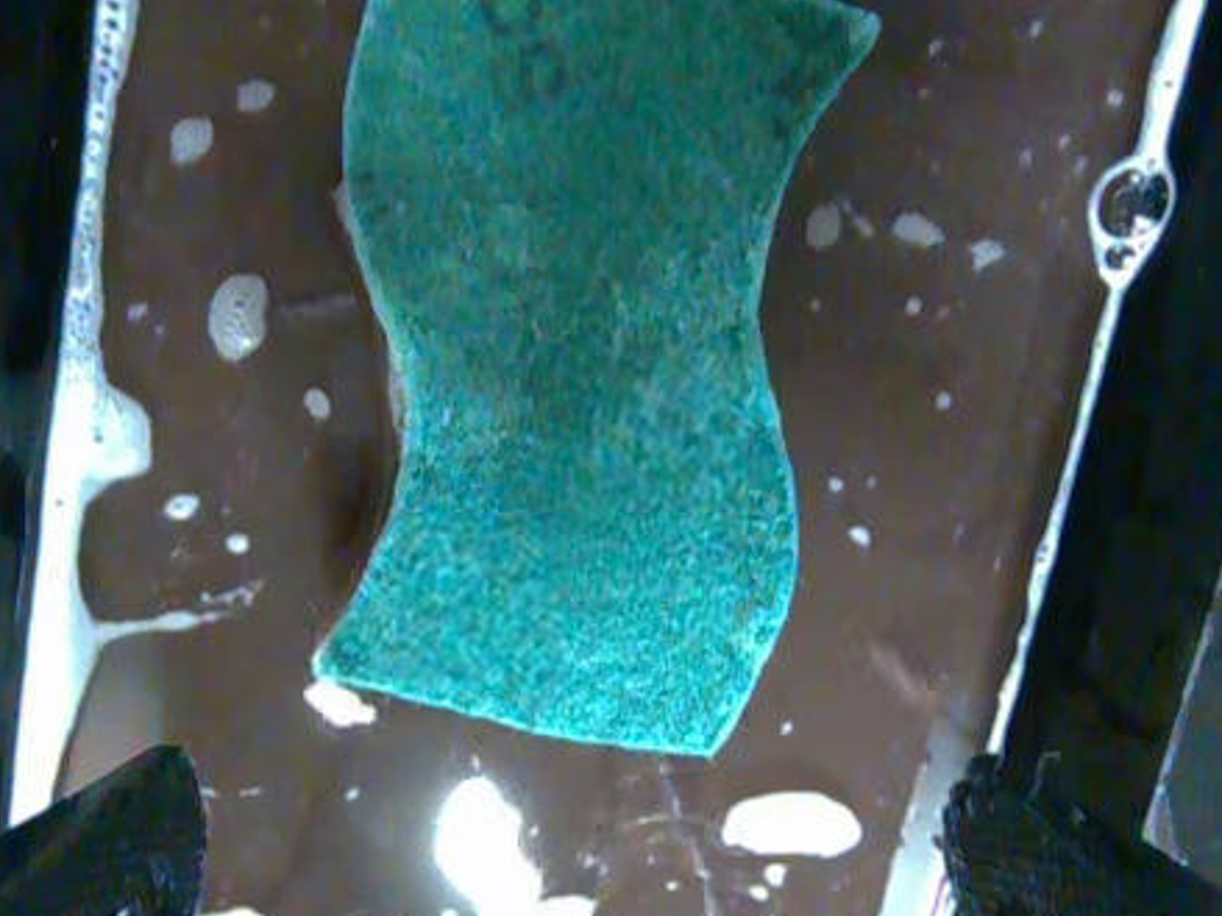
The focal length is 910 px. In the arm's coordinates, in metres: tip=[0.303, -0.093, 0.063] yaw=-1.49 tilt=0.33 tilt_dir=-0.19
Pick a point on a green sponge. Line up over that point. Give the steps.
Green sponge: pixel (585, 112)
Going straight down, the gripper lands at: (537, 616)
Gap right in the image ≈ 0.008 m
Gap up in the image ≈ 0.085 m
Image right, in the arm's axes = (cos(yaw), sin(yaw)) = (cos(-1.49), sin(-1.49)) = (0.081, -0.997)
Image up, in the arm's axes = (-sin(yaw), cos(yaw)) = (0.997, 0.081)
Move = gap right × image right + gap up × image up = 0.008 × (0.081, -0.997) + 0.085 × (0.997, 0.081) = (0.085, -0.001) m
Target = tip + move = (0.303, -0.093) + (0.085, -0.001) = (0.388, -0.094) m
Length of the move = √(0.085² + (-0.001)²) = 0.085 m
Lined up before the move (within 0.02 m)? 0.085 ≥ 0.02, so no
